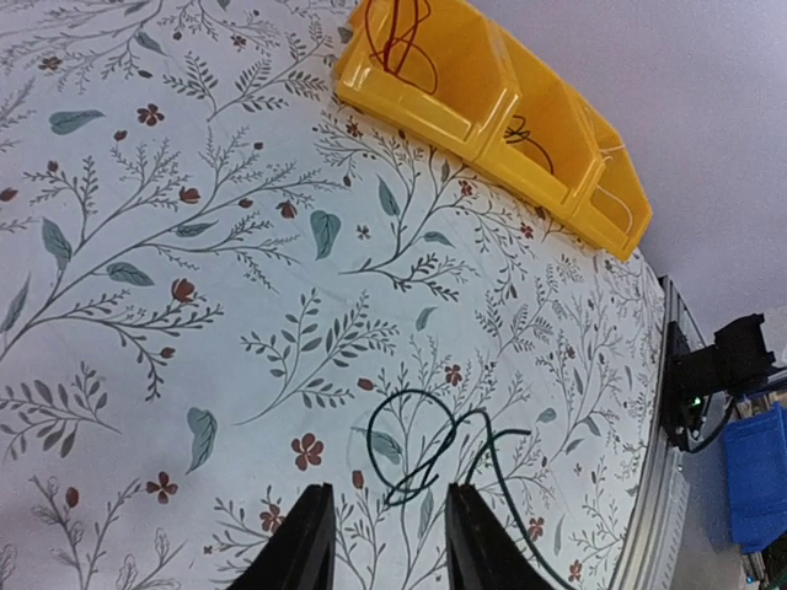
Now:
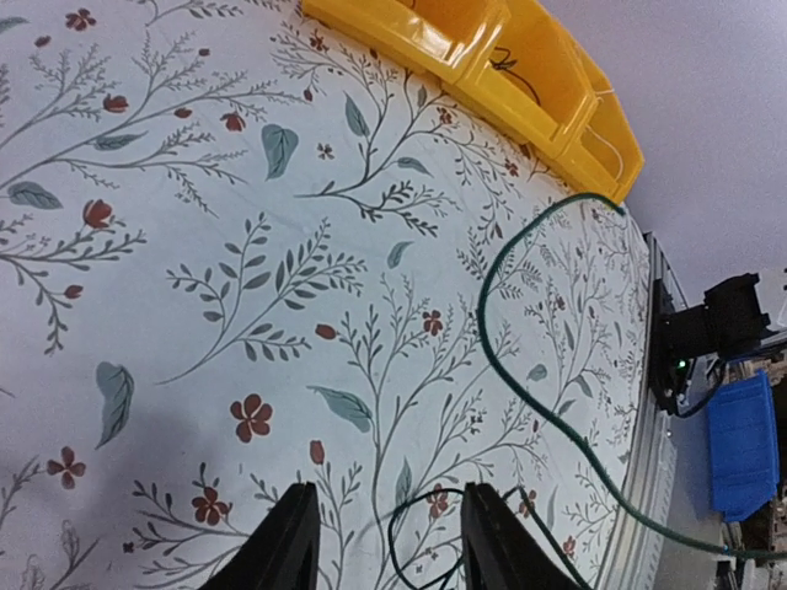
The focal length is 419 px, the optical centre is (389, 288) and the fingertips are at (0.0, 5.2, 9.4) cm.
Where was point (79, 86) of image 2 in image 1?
[157, 179]
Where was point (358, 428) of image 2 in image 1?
[391, 461]
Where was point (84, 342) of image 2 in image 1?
[177, 392]
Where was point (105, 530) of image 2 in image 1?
[190, 536]
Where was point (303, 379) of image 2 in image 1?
[347, 422]
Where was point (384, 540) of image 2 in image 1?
[410, 552]
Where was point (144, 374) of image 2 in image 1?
[224, 417]
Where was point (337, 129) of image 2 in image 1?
[372, 211]
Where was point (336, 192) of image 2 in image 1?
[373, 268]
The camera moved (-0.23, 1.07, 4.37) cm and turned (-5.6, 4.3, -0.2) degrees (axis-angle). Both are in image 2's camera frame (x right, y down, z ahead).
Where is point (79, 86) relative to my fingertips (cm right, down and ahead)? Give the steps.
Match in image 1: (157, 179)
Lens distortion: too large to triangulate
Depth by eye ≈ 12.9 cm
Right of the camera ≈ -13.1 cm
Down from the camera ≈ -8.5 cm
Offset = (right, down, depth) − fingertips = (-13.1, -8.5, 12.9) − (0.0, 5.2, 9.4) = (-13.1, -13.7, 3.5) cm
Is that point where the fingertips would close? no
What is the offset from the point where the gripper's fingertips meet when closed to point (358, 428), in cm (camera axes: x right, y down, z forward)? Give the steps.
Match in image 1: (391, 461)
Lens distortion: too large to triangulate
Depth by eye ≈ 16.5 cm
Right of the camera ≈ -1.3 cm
Down from the camera ≈ 5.7 cm
Offset = (right, down, depth) − fingertips = (-1.3, 5.7, 16.5) − (0.0, 5.2, 9.4) = (-1.3, 0.5, 7.1) cm
Is that point where the fingertips would close? no
